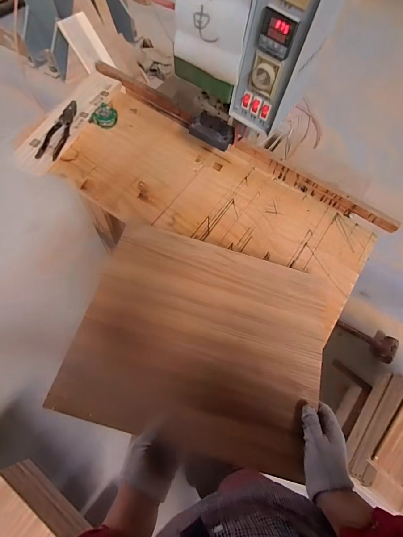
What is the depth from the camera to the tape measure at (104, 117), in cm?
76.8
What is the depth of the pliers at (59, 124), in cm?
73.8
